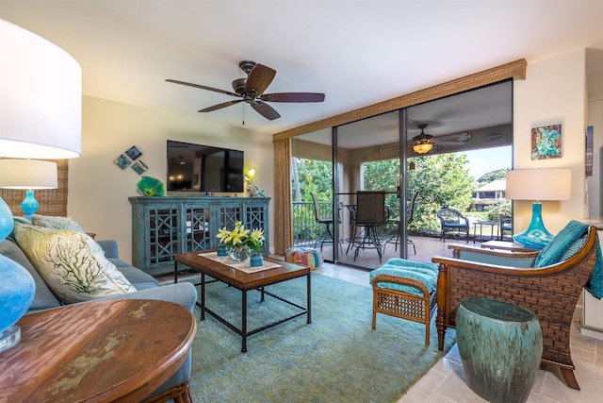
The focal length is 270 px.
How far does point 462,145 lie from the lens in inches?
151

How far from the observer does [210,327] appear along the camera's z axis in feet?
6.99

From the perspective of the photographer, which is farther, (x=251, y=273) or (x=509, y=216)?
(x=509, y=216)

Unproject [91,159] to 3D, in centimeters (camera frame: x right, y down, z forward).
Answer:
(-260, -51, 331)

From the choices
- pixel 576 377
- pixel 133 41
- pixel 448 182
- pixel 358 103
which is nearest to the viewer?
pixel 576 377

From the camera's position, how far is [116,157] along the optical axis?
3.48 m

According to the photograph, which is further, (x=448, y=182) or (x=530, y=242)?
(x=448, y=182)

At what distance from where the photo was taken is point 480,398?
1.38 m

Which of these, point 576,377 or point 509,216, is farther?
point 509,216

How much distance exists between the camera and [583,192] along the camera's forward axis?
238 centimetres

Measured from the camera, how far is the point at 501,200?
3672 mm

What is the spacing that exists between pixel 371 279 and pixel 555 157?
6.83 ft

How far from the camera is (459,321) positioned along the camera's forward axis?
145 centimetres

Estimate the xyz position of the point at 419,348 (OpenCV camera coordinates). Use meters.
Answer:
(0.81, 1.00, 1.82)

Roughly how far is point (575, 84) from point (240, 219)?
406 cm

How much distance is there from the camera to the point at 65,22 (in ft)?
6.35

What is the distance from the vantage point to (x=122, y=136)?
11.5 ft

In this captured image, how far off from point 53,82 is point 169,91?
2921mm

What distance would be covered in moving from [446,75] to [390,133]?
114 cm

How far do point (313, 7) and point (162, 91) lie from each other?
2185 mm

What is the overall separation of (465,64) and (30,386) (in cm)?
340

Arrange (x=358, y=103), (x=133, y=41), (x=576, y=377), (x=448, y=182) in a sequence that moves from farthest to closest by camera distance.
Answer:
(x=448, y=182) > (x=358, y=103) > (x=133, y=41) > (x=576, y=377)

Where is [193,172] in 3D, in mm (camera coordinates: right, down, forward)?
(-1602, -434, 3969)
